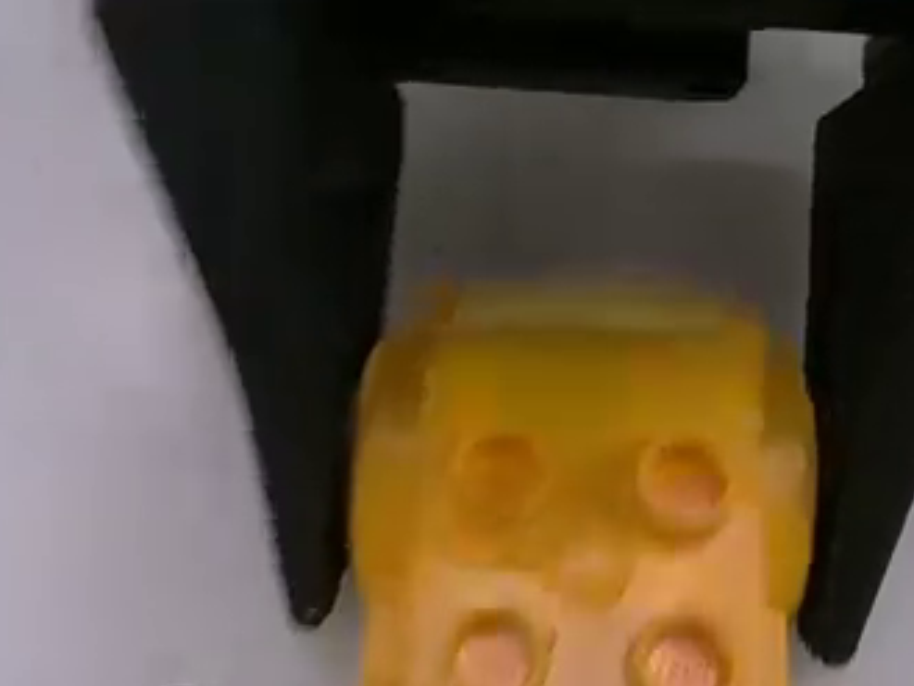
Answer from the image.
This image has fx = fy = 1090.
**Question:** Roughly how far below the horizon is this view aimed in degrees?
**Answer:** 64°

